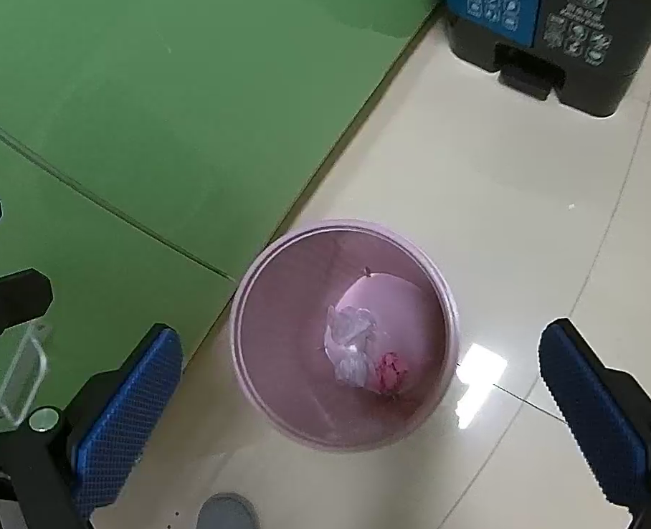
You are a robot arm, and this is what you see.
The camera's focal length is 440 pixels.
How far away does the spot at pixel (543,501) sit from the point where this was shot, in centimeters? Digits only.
52.8
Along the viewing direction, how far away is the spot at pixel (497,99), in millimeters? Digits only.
714
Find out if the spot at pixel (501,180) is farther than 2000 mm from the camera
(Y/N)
N
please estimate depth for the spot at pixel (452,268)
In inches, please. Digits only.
26.0
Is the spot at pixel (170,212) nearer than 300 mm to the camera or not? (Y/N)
N
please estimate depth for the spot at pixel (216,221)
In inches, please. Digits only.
21.5
